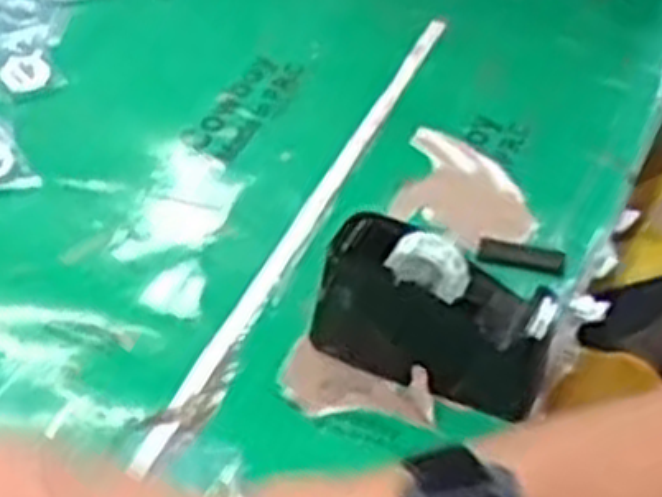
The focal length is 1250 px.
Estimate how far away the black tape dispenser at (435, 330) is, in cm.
60.5
